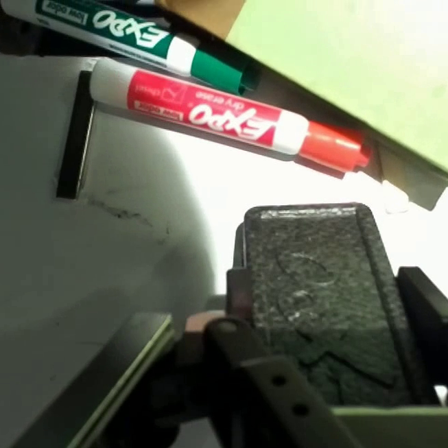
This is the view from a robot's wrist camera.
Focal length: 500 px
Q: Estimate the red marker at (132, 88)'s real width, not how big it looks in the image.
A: ~1.7 cm
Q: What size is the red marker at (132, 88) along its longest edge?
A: ~12.1 cm
